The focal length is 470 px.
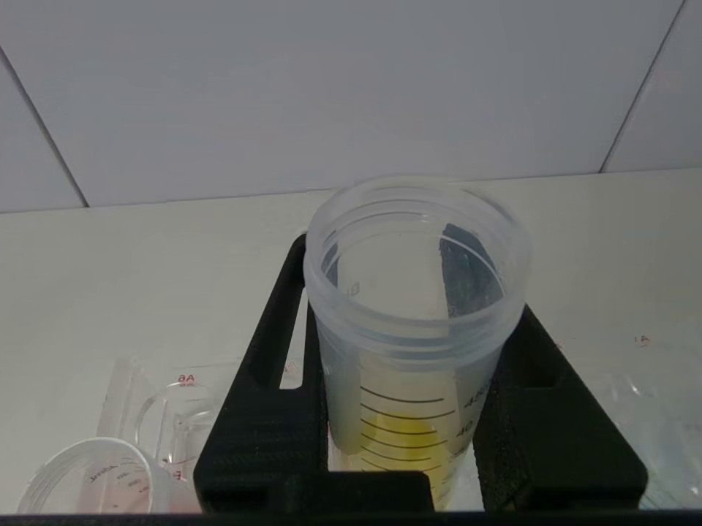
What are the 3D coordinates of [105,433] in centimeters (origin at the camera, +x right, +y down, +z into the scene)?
(-12.9, 9.0, 24.7)

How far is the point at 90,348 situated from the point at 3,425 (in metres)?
0.056

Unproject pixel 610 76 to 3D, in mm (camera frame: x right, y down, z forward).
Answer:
(174, -125, 312)

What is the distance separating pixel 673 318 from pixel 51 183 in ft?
1.411

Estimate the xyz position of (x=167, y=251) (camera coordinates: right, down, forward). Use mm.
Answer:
(-129, -8, 330)

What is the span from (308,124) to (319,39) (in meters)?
0.059

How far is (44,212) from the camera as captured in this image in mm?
356

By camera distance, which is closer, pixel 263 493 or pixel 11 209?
pixel 263 493

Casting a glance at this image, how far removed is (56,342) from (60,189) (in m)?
0.123

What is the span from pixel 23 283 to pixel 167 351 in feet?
0.397

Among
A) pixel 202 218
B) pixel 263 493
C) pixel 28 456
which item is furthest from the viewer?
pixel 202 218

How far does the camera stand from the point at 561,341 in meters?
0.282

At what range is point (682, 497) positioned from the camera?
226mm

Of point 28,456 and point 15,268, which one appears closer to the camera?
point 28,456

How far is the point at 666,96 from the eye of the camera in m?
0.328

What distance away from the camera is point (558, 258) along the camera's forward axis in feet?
1.066

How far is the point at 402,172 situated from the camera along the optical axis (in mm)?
359

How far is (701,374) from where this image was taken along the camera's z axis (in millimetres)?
268

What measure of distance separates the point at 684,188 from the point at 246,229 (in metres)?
0.345

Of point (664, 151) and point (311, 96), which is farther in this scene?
point (664, 151)

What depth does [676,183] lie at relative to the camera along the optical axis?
0.376 metres

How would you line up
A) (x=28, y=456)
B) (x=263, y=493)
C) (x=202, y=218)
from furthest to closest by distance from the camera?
(x=202, y=218)
(x=28, y=456)
(x=263, y=493)

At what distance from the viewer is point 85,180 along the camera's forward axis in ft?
1.108
